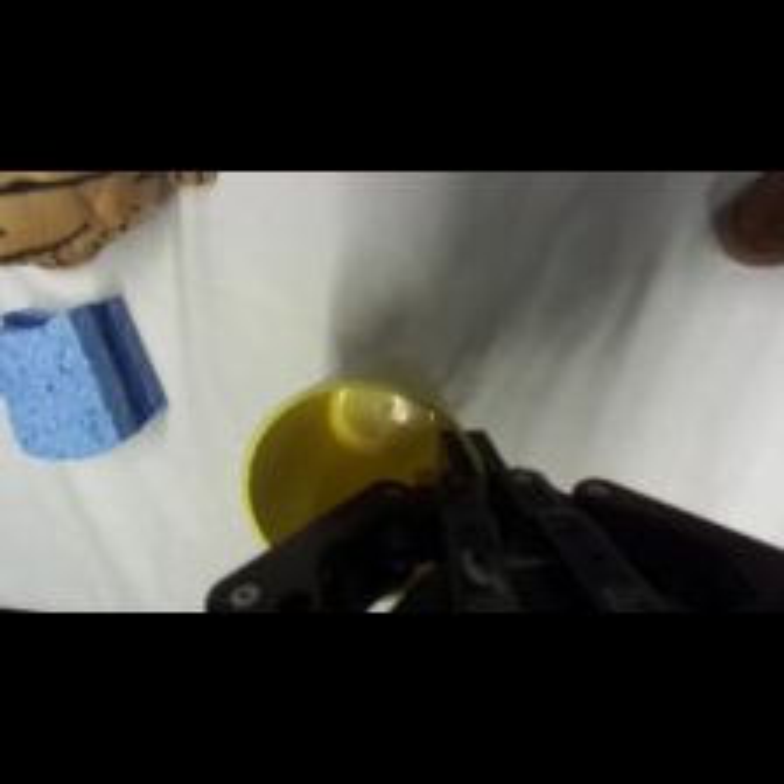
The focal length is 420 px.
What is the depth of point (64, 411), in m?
0.214
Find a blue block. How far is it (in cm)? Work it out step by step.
Pixel: (75, 376)
Edge pixels: (55, 312), (101, 451)
Span in pixels = sqrt((101 - 55)**2 + (451 - 312)**2) = 146 px
True span ~ 7.2 cm
Depth = focal length * true span / span in pixels = 420 * 7.2 / 146 = 20.7 cm
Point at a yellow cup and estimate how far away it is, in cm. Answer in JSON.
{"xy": [337, 460], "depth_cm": 19.8}
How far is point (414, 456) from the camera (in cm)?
20.7
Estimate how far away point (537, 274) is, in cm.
21.2
